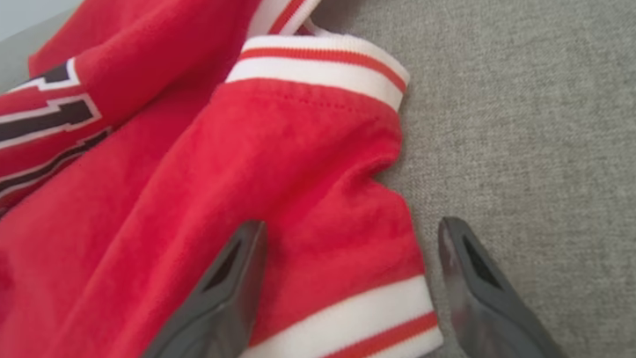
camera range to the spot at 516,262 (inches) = 3.8
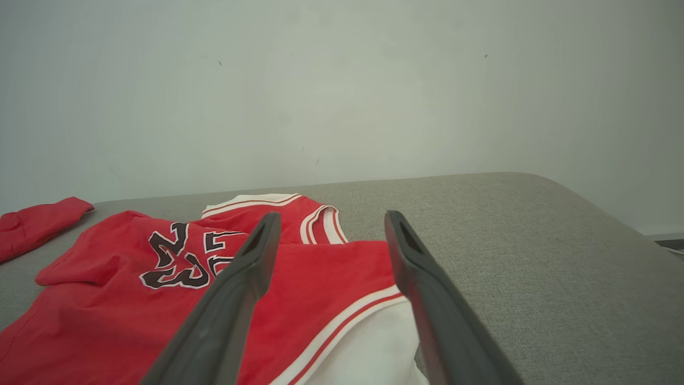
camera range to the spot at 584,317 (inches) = 7.7
